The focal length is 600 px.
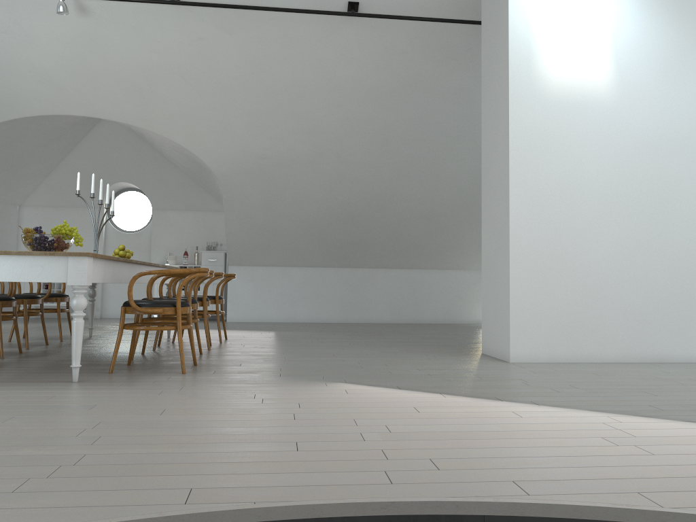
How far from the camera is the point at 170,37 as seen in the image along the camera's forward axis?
6.68 metres

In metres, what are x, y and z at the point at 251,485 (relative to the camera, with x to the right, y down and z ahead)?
(-0.30, 0.75, 1.85)

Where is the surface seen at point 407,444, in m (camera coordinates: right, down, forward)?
(0.23, 0.79, 2.37)

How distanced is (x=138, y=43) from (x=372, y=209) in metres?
3.93

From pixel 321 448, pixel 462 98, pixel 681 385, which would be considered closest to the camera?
pixel 321 448

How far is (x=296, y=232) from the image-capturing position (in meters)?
9.28

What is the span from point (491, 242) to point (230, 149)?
394 cm

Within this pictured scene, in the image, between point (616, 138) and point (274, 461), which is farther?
point (616, 138)

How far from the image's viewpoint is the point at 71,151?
951 centimetres

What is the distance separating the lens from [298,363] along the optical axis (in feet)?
15.6

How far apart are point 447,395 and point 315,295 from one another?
6.60m

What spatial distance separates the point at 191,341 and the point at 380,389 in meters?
1.63

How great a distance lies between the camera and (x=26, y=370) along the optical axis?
4.18 metres

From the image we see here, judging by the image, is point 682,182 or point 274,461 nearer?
point 274,461

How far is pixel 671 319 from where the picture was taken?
17.0ft

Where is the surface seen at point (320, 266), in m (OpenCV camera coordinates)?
(-0.46, 0.39, 9.96)

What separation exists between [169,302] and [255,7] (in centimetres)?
359

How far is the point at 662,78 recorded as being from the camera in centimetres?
533

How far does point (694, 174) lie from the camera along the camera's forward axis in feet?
17.4

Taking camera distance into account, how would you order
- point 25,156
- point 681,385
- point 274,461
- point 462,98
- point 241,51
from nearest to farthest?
point 274,461
point 681,385
point 241,51
point 462,98
point 25,156

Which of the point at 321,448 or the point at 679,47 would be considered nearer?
the point at 321,448

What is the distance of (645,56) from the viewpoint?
533cm

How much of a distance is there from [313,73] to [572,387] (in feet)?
15.7
